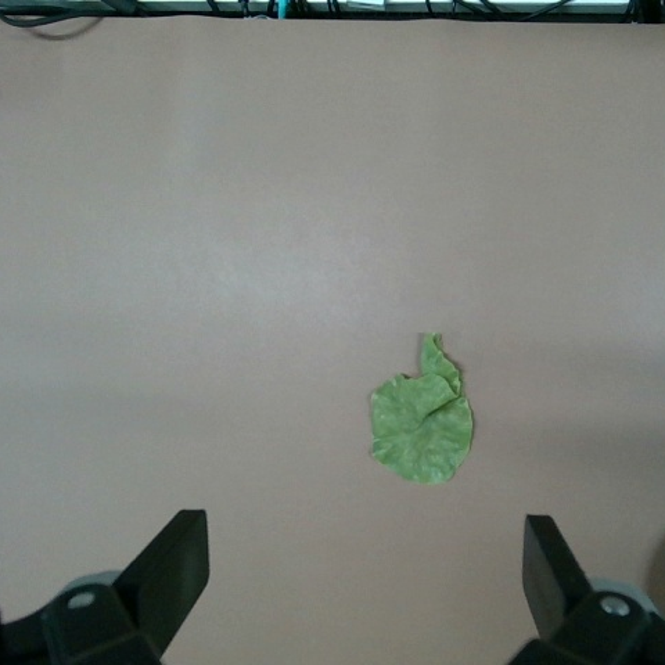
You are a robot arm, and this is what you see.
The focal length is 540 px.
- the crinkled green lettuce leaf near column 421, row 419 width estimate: 10 cm
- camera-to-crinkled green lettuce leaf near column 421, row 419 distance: 53 cm
